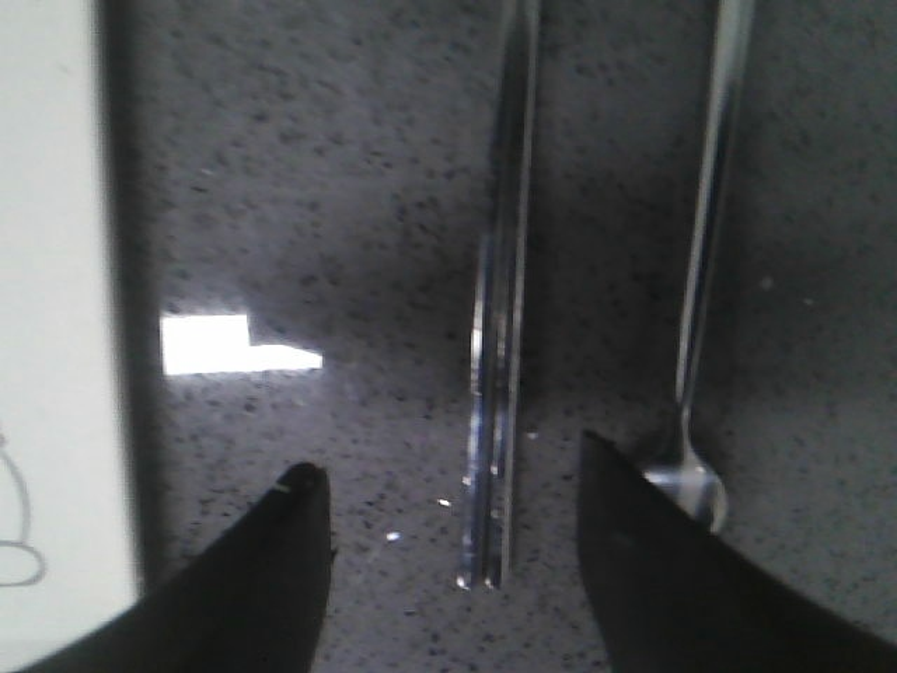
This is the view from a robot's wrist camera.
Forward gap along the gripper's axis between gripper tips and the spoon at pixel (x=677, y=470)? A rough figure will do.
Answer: 7 centimeters.
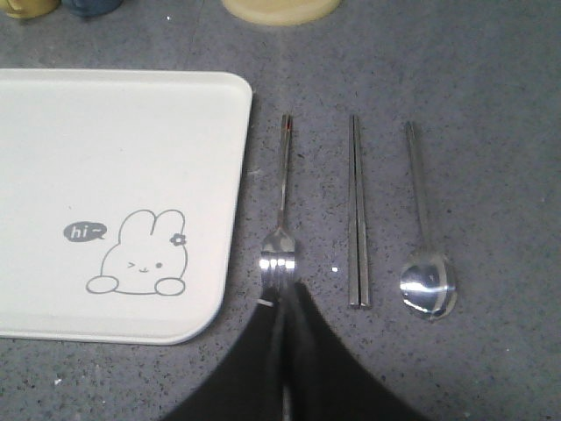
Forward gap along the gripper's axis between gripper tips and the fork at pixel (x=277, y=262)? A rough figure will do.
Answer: 17 centimeters.
